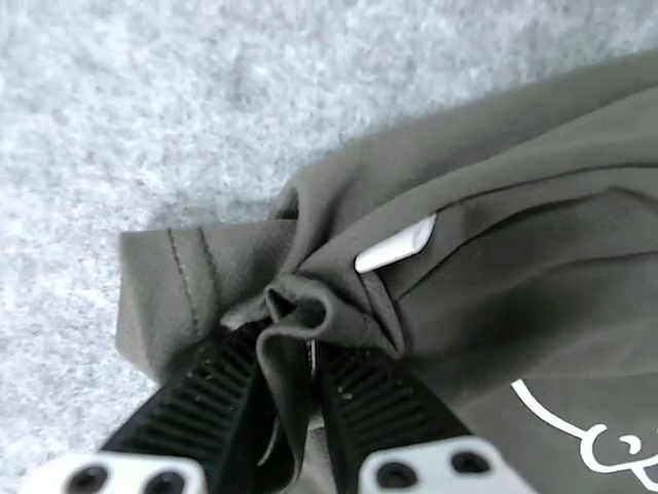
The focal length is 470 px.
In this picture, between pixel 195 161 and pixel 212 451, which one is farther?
pixel 195 161

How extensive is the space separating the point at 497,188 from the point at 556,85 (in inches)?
1.11

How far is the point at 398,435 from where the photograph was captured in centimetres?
8.6

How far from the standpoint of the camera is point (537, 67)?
0.12m

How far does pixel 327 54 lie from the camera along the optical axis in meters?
0.11

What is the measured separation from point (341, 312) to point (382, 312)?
0.062ft

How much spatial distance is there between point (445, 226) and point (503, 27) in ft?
0.17

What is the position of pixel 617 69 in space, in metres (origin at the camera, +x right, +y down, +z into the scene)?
(0.072, -0.042, 0.113)

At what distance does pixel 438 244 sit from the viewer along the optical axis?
12.4 cm

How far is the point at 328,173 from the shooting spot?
0.379ft

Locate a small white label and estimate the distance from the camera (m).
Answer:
(396, 245), 0.117 m

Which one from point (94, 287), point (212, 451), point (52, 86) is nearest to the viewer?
point (212, 451)

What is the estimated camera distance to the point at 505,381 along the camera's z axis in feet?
0.45

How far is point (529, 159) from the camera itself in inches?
4.41

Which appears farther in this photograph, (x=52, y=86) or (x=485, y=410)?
(x=485, y=410)

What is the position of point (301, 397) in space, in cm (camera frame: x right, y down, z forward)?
(-0.4, 3.9, 11.9)

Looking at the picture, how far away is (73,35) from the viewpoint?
107 millimetres

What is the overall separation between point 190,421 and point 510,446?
11.4 centimetres

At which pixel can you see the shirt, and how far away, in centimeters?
(494, 247), 12.7 centimeters
